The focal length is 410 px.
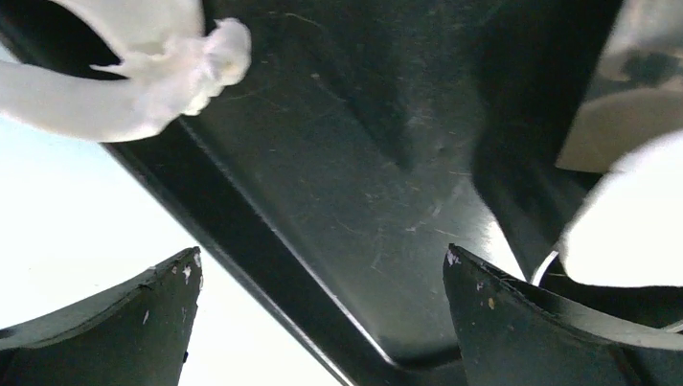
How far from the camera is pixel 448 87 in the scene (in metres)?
0.145

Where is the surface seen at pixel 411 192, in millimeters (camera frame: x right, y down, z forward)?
(28, 0, 169)

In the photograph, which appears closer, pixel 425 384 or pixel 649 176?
pixel 649 176

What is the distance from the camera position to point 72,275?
20.1cm

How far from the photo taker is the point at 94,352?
7.8 centimetres

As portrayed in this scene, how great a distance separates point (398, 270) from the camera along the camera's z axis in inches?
7.64

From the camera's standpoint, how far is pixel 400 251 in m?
0.187

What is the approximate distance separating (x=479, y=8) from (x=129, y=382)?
0.142 m

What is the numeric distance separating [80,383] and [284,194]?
0.107 meters

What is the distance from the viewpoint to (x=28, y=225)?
184 mm

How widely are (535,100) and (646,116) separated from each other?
3.7 cm

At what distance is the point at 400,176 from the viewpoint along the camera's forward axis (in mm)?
165

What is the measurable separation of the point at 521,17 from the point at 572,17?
0.61 inches

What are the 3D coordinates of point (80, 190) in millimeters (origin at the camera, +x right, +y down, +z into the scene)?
(-112, -1, 172)

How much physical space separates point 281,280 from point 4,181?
12.6 centimetres

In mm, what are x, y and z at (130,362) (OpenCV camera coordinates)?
(-49, 39, 93)

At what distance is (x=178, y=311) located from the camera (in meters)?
0.123

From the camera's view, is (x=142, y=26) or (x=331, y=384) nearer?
(x=142, y=26)

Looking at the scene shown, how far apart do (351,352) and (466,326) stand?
0.097 metres

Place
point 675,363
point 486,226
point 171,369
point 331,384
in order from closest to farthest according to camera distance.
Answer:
1. point 675,363
2. point 171,369
3. point 486,226
4. point 331,384

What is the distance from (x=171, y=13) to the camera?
123mm

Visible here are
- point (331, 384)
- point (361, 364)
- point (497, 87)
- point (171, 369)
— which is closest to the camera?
point (171, 369)

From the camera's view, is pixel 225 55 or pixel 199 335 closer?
pixel 225 55
